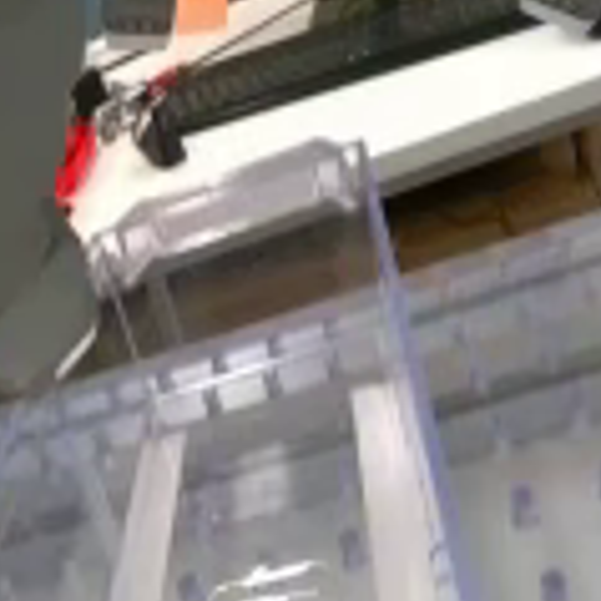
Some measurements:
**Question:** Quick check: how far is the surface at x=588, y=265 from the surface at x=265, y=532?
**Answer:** 14.6 cm

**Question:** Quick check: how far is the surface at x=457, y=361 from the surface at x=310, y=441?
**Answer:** 6.1 cm

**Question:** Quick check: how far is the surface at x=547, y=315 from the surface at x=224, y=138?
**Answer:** 49.2 cm

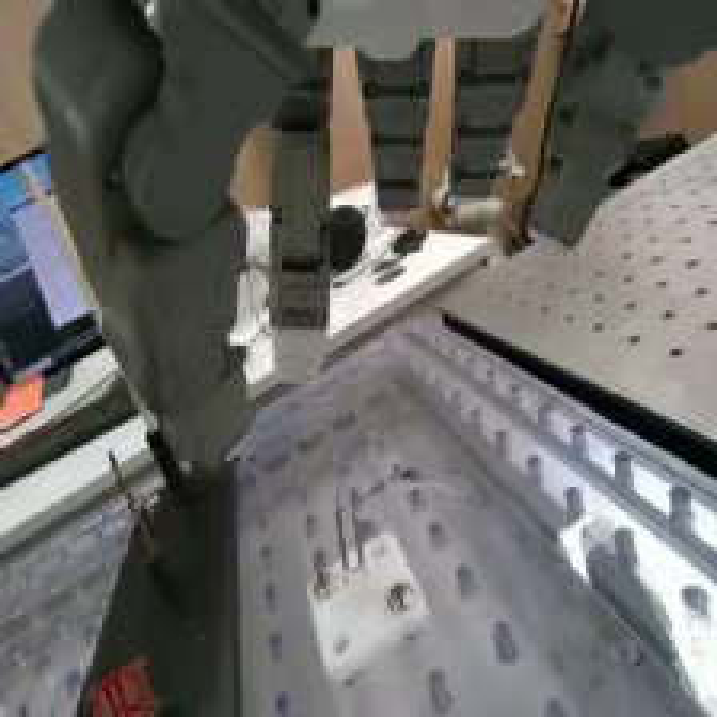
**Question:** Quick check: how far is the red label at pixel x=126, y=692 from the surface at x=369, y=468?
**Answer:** 13.3 cm

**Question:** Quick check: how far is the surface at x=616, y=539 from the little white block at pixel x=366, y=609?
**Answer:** 9.0 cm

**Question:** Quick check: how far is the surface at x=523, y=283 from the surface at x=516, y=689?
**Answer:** 27.4 cm

